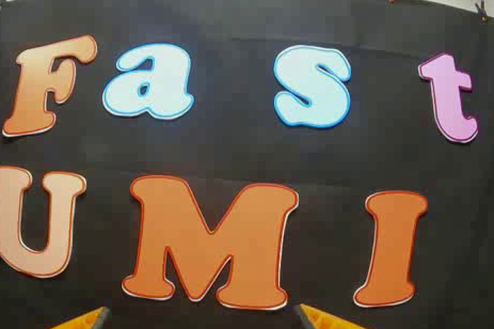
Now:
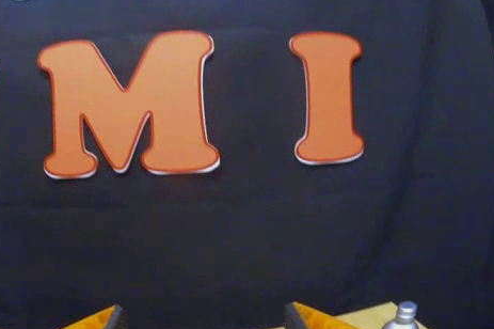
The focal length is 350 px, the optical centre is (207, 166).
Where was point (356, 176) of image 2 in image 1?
[402, 313]
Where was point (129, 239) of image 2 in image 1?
out of view
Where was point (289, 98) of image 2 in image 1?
[357, 250]
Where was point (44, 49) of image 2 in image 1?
[137, 178]
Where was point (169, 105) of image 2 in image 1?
[249, 251]
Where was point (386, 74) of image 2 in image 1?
[445, 225]
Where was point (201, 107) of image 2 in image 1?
[278, 256]
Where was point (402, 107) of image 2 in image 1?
[455, 254]
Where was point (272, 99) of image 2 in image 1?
[343, 249]
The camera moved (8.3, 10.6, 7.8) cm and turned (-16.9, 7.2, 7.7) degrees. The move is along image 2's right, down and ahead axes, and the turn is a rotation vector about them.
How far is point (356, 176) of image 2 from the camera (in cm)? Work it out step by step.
Match in image 1: (402, 313)
Lens distortion: too large to triangulate
Depth ≈ 70.5 cm
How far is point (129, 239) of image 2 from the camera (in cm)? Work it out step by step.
Match in image 1: out of view, so can't triangulate
Depth ≈ 71.9 cm
